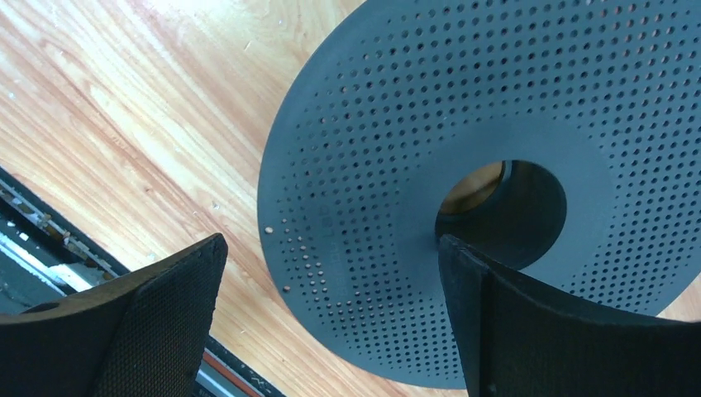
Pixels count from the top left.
From the wrist camera, does the grey disc at pixel <446, 87> show up left or right of the gripper?
Answer:
Right.
What's the remaining forward stroke to the grey disc at pixel <446, 87> (m)?
Answer:
Approx. 0.026 metres.
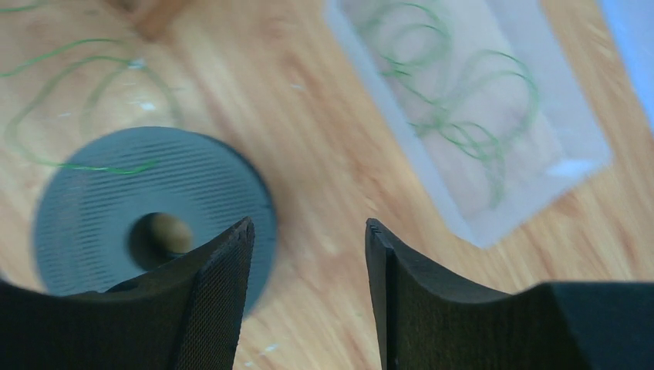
From the wrist camera, does the grey disc at pixel <203, 186> show up left or right of the gripper?
Answer:
Left.
What's the remaining forward stroke to the grey disc at pixel <203, 186> (m)?
Answer:
Approx. 0.099 metres.
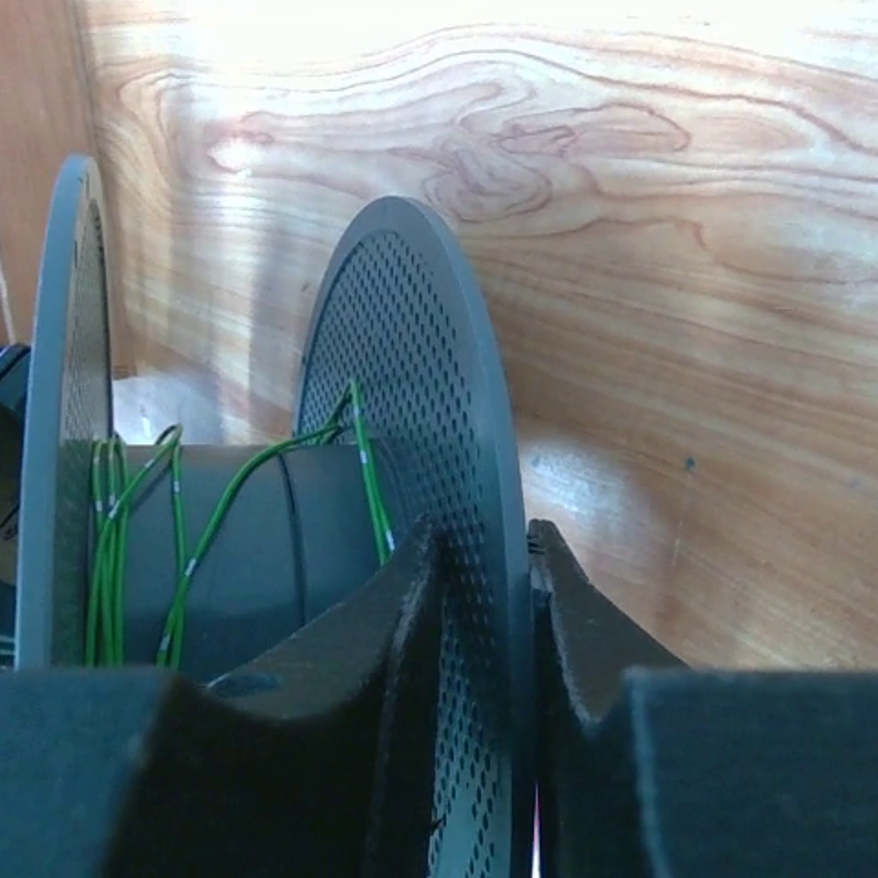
From the wrist camera, does the perforated spool at pixel <401, 337> show up left or right of the gripper?
Answer:
Left.
What's the remaining forward stroke to the perforated spool at pixel <401, 337> (m)?
Answer:
Approx. 0.041 metres.
